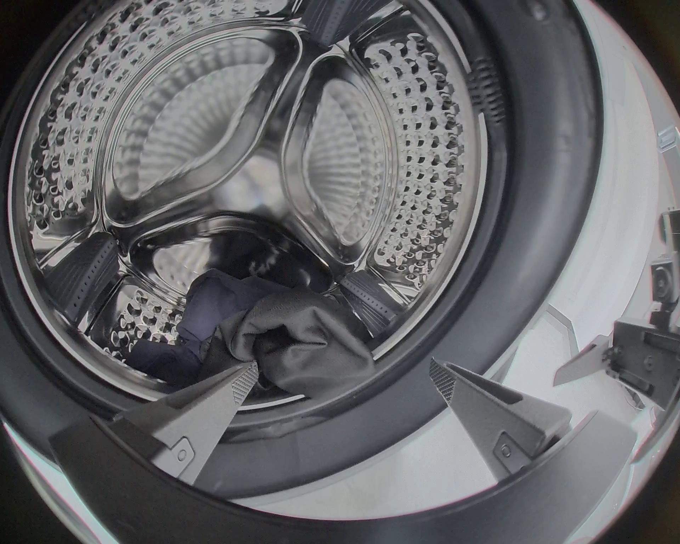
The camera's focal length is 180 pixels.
What is the depth value of the point at <276, 424>?
1: 6.6 centimetres
2: 23.1 centimetres
3: 3.5 centimetres
4: 12.4 centimetres
=> 4
From this vantage point, how far off is the point at <501, 303>?
1: 10.3 centimetres
2: 20.5 centimetres
=> 1
The point at <333, 433> — depth?
1: 5.9 centimetres
2: 1.3 centimetres
3: 12.4 centimetres
4: 2.8 centimetres
=> 3
